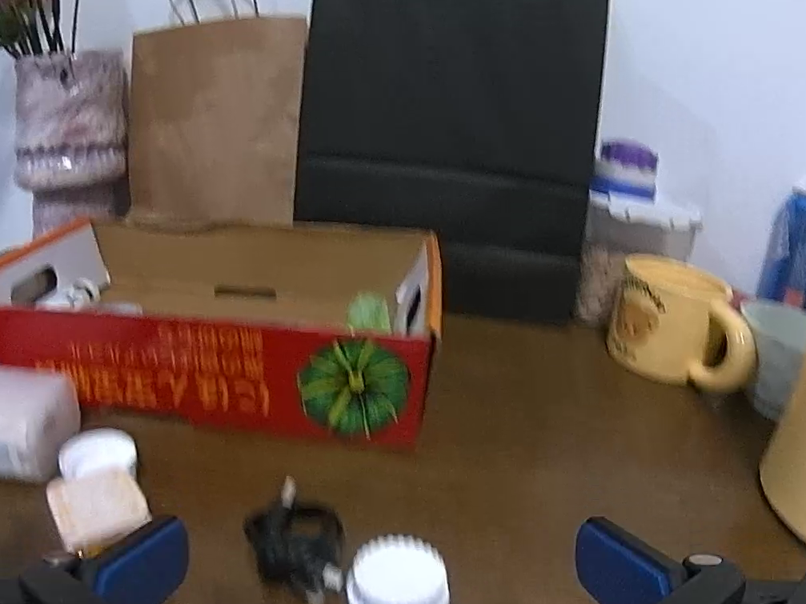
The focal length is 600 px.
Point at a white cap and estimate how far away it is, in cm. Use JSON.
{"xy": [398, 585], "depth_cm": 22.0}
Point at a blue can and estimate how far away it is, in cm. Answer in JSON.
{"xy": [798, 234], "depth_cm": 49.9}
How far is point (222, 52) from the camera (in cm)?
50.6
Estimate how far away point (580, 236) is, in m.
0.480
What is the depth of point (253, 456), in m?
0.315
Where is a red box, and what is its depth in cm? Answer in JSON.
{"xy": [220, 325], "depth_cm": 29.8}
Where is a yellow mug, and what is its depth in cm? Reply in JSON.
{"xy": [673, 310], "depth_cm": 41.4}
